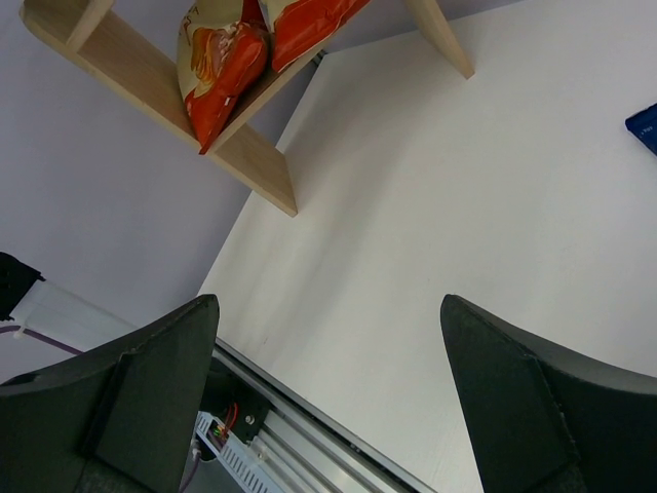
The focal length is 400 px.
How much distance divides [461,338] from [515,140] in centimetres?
48.1

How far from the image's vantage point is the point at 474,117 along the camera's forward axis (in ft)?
1.932

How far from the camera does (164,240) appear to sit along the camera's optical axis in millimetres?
848

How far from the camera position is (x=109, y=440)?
0.252ft

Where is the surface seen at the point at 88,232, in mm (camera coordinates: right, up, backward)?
(-457, 34, -748)

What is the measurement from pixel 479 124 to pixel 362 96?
0.982 feet

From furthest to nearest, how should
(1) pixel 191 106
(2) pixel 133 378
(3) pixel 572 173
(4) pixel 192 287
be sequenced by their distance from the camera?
(4) pixel 192 287 > (1) pixel 191 106 > (3) pixel 572 173 > (2) pixel 133 378

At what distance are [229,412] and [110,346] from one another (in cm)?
59.4

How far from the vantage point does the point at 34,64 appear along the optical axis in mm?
649

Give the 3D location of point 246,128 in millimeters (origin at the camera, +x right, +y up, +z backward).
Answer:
(-171, 244, -803)

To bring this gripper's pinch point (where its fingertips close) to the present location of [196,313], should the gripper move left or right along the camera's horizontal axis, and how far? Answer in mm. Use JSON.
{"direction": "left", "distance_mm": 41}

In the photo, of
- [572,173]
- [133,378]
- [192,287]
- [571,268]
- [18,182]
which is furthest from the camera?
[192,287]

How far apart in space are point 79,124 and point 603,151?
804 mm

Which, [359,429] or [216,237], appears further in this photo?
[216,237]

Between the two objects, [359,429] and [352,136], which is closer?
[359,429]

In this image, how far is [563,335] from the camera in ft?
1.295

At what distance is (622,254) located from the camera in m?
0.392

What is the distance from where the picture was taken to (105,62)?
53.3cm

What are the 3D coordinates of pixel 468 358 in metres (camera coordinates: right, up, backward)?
(0.041, -0.032, -0.120)

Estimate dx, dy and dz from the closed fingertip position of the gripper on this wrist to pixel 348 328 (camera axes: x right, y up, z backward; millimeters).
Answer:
(24, -90, -421)

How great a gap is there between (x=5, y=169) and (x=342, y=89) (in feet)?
2.074

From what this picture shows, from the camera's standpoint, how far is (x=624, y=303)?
1.223 feet

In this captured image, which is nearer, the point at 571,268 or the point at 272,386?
the point at 571,268

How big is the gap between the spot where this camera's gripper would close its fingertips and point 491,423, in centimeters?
6.8

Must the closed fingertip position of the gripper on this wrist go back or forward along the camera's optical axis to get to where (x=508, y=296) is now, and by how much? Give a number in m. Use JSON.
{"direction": "forward", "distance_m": 0.296}

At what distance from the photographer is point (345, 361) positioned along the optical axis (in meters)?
0.550

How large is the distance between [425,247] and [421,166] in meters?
0.141
